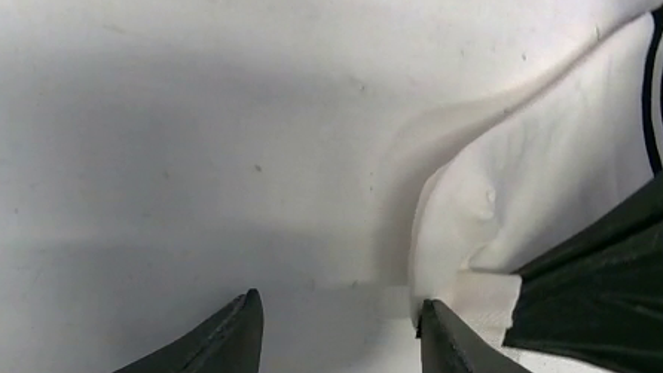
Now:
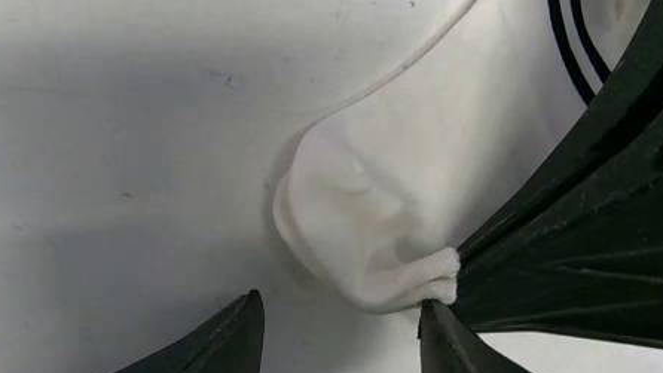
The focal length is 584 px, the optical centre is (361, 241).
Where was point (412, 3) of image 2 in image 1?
[523, 57]
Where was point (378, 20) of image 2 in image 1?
[493, 65]
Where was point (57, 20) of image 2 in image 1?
[241, 8]
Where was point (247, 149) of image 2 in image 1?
[362, 155]
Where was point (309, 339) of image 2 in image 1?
[372, 341]
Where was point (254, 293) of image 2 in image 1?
on the gripper
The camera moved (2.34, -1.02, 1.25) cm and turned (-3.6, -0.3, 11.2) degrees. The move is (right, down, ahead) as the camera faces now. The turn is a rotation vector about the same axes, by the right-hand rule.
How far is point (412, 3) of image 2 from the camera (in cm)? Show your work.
Match in image 1: (523, 57)
Lens distortion: small
Without the rotation = (523, 57) rotated by (3.6, 0.3, -11.2) degrees = (487, -14)
Shift in x = 487 − 412 = 75 px
Pixels from centre = 487 − 361 = 126 px
Depth = (focal length × move right − pixels from centre × move ahead) ÷ shift = (584 × 2.34 − 126 × 1.25) ÷ 75 = (1366.56 − 157.5) ÷ 75 = 1209.06 ÷ 75 = 16.1 cm
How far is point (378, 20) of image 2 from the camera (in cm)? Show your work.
Match in image 1: (493, 65)
Lens distortion: small
Without the rotation = (493, 65) rotated by (3.6, 0.3, -11.2) degrees = (458, 1)
Shift in x = 458 − 378 = 80 px
Pixels from centre = 458 − 361 = 97 px
Depth = (focal length × move right − pixels from centre × move ahead) ÷ shift = (584 × 2.34 − 97 × 1.25) ÷ 80 = (1366.56 − 121.25) ÷ 80 = 1245.31 ÷ 80 = 15.6 cm
